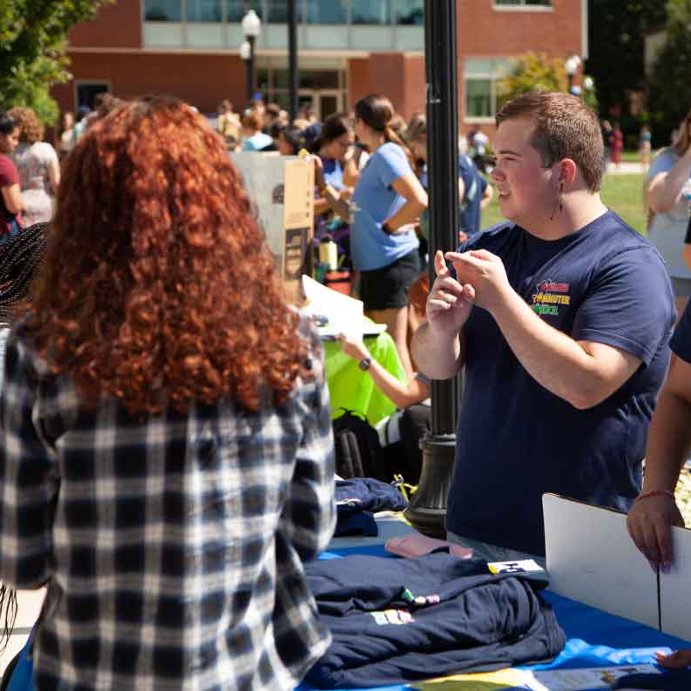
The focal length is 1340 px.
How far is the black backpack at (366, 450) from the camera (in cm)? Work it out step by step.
Opposite edges: (347, 410), (347, 479)
True size ≈ 30.8 cm
Size in the image = 479 − 410 = 69 px
Depth = focal length × true size / size in the image = 1340 × 30.8 / 69 = 598.1 cm
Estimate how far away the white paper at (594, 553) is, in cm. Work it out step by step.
Opposite edges: (544, 495), (658, 626)
True size ≈ 41.5 cm
Size in the image = √((658 − 544)² + (626 − 495)²) = 174 px
Depth = focal length × true size / size in the image = 1340 × 41.5 / 174 = 319.6 cm
